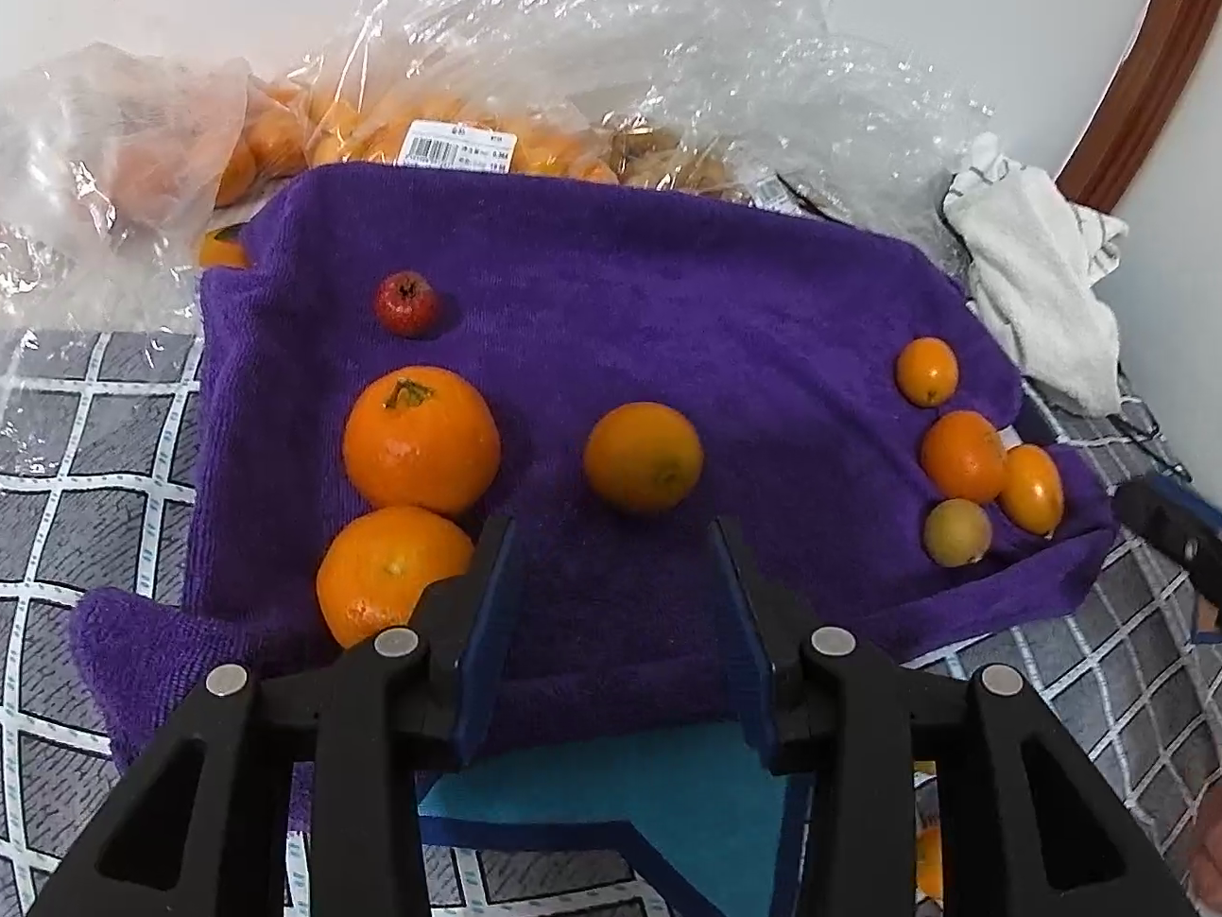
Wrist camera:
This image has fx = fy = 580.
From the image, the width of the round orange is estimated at 3.5 cm.
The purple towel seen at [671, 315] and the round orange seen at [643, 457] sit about 10.3 cm from each other.
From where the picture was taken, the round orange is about 16.3 cm away.
